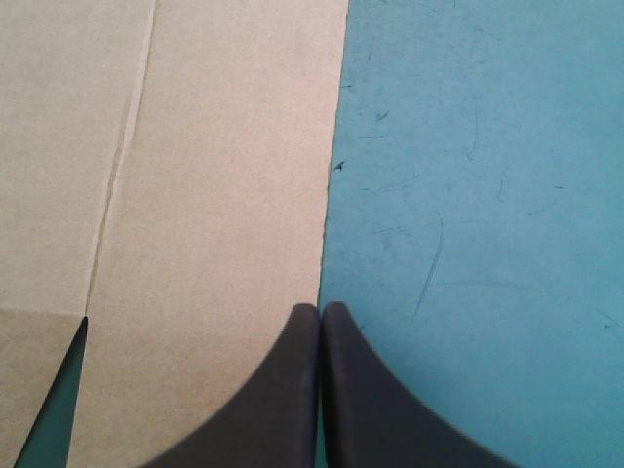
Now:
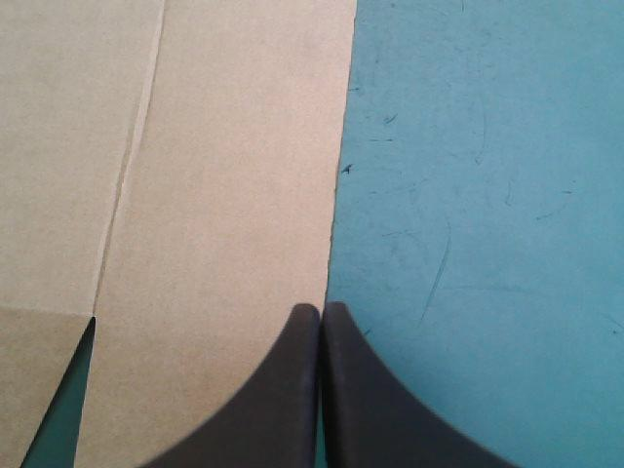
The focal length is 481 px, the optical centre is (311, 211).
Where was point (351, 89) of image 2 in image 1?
[343, 86]
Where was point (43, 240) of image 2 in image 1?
[34, 239]
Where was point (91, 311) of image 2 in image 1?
[83, 311]
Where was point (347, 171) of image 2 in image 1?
[340, 168]
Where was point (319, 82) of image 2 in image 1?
[311, 79]
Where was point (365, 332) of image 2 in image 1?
[361, 330]
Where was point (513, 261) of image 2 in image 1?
[505, 257]
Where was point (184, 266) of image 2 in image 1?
[177, 265]
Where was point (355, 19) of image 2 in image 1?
[346, 16]
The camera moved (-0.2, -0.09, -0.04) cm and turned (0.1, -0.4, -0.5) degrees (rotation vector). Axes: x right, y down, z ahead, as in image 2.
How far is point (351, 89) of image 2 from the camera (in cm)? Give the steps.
Same point in image 1: (343, 86)
Lens distortion: small
With the camera's turn undone = (343, 86) rotated by (-0.1, 0.4, 0.5) degrees = (347, 87)
Parallax in x = 347 − 351 = -4 px, too small to triangulate
Estimated depth ≈ 23.7 cm
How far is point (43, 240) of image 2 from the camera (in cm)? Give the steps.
Same point in image 1: (34, 239)
Lens distortion: small
With the camera's turn undone = (34, 239) rotated by (-0.1, 0.4, 0.5) degrees = (38, 237)
Parallax in x = 38 − 43 = -5 px, too small to triangulate
Estimated depth ≈ 22.4 cm
